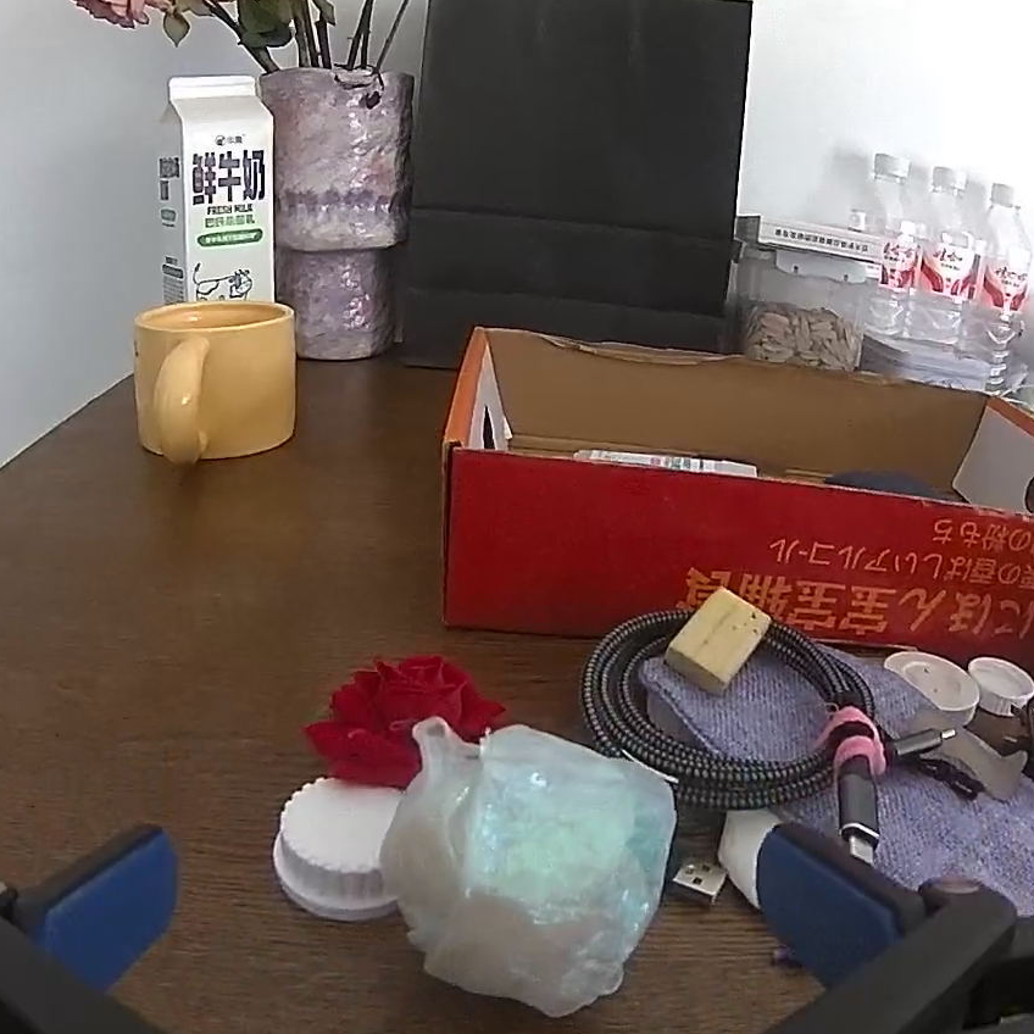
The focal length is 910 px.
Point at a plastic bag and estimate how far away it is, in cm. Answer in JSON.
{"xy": [524, 852], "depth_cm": 17.0}
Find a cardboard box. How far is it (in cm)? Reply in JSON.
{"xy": [559, 545], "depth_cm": 31.9}
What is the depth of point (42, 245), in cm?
77.5
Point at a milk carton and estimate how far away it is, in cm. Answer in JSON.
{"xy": [213, 165], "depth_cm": 58.9}
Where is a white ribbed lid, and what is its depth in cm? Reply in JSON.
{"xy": [335, 826], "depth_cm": 22.1}
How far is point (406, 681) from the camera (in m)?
0.244
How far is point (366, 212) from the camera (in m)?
0.658
